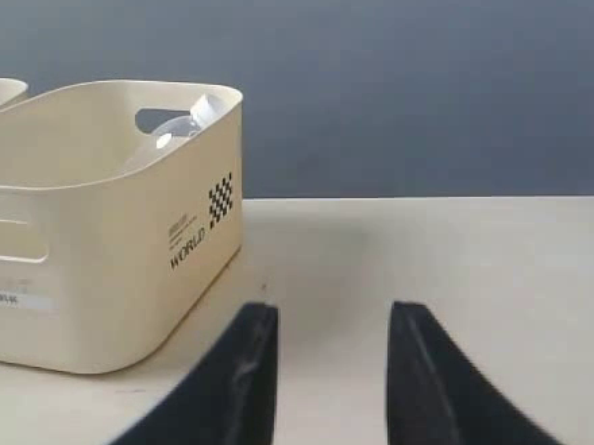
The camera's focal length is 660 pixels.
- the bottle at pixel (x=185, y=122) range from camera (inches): 24.2
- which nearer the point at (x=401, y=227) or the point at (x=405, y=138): point at (x=401, y=227)
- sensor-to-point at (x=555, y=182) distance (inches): 38.3
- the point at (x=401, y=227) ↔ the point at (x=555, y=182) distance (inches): 17.4
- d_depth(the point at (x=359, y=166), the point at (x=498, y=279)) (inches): 16.8
